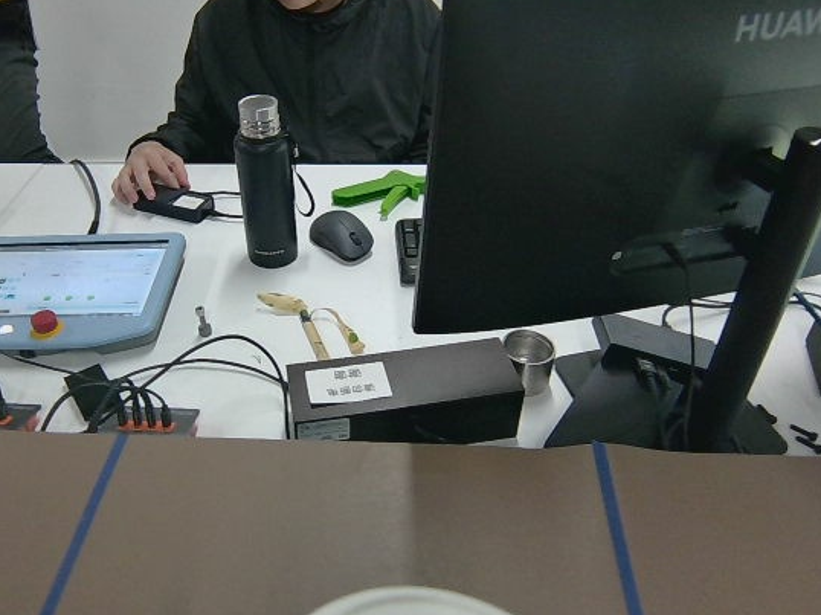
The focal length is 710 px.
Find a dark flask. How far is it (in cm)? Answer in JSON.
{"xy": [263, 147], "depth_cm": 86.3}
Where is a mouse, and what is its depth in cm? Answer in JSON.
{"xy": [336, 231], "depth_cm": 98.5}
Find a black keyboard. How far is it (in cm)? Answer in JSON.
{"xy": [408, 228], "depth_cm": 100.6}
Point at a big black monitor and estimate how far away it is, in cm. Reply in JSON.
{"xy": [621, 98], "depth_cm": 51.5}
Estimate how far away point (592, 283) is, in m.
0.637
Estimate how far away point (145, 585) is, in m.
0.496
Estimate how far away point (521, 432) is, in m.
0.730
